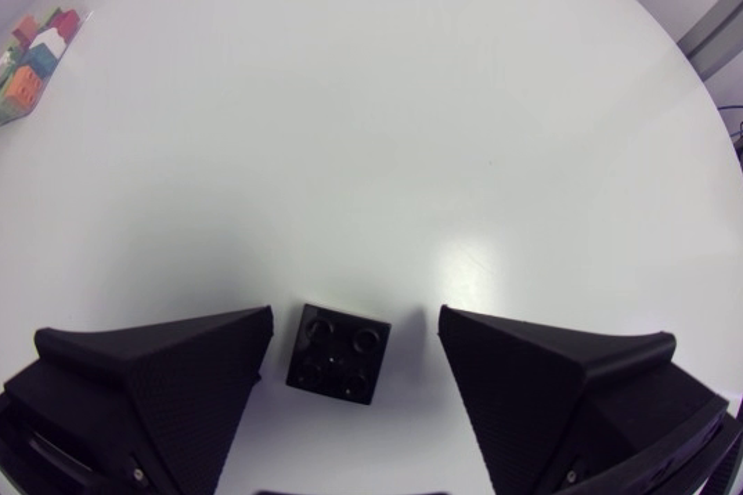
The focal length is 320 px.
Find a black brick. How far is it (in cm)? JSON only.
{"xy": [338, 357], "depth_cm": 10.5}
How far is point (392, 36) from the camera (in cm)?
15.4
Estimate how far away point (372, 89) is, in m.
0.146
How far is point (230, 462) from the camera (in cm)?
10.8
